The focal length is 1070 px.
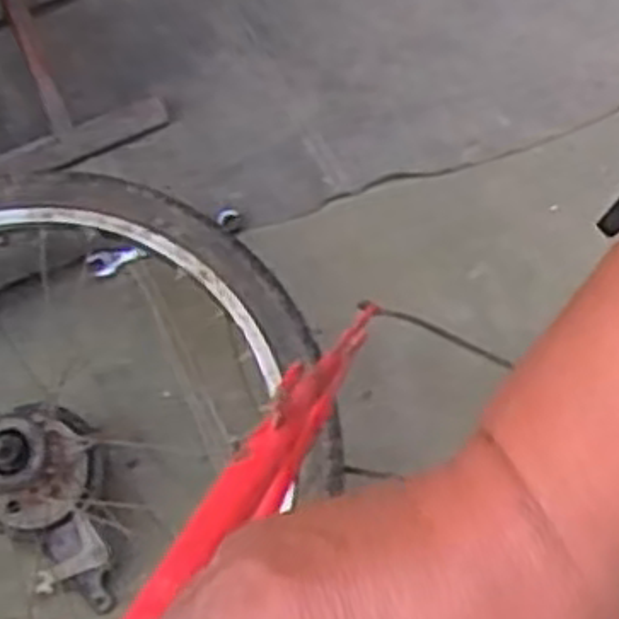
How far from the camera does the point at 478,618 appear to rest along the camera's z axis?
0.233m

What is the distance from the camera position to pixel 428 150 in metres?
1.113

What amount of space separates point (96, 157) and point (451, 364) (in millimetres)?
412

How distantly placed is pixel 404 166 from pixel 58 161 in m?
0.352

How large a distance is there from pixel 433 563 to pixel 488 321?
741mm

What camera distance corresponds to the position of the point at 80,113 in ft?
3.551

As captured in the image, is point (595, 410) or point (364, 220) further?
point (364, 220)

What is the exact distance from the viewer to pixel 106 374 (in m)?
0.948

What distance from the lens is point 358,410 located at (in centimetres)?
95.0

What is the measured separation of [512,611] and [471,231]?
826 mm

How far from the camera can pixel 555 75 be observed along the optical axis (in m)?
1.151

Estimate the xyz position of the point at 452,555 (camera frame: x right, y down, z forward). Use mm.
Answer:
(31, 53, 241)

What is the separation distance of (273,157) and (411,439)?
12.94 inches

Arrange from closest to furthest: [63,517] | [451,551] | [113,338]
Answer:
[451,551], [63,517], [113,338]

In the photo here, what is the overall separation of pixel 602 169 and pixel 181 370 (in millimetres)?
467

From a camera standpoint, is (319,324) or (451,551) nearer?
(451,551)

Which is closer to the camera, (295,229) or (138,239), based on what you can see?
(138,239)

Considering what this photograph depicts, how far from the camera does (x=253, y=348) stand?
84.2cm

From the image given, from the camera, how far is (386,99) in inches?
44.99

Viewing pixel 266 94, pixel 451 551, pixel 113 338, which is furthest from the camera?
pixel 266 94

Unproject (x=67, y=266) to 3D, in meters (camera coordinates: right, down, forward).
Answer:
(-0.225, -0.040, 0.989)

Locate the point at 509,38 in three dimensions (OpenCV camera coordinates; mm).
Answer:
(224, -304, 1197)

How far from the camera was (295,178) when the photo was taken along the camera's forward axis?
1080 mm
